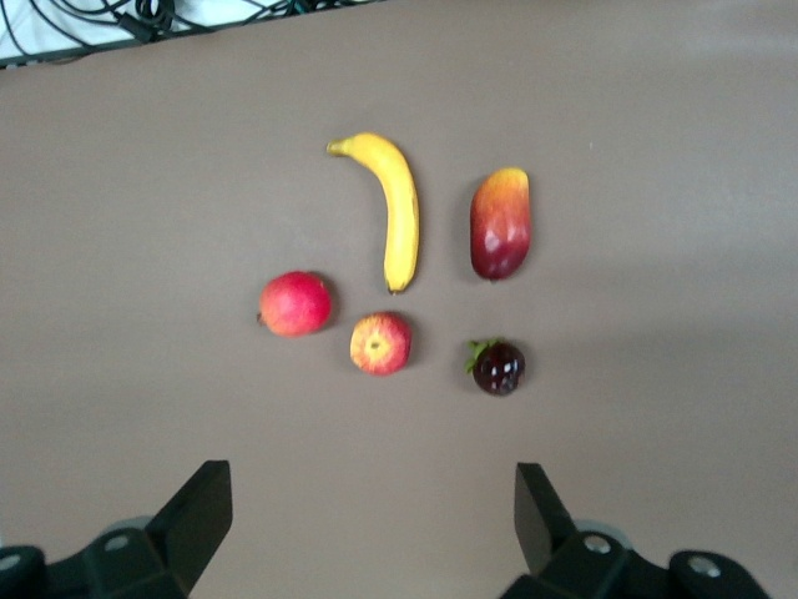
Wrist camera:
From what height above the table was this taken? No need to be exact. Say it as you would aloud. fifty-seven centimetres
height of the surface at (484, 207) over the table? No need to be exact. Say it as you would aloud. five centimetres
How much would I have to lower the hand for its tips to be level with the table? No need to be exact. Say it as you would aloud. forty-two centimetres
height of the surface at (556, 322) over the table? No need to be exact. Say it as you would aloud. zero centimetres
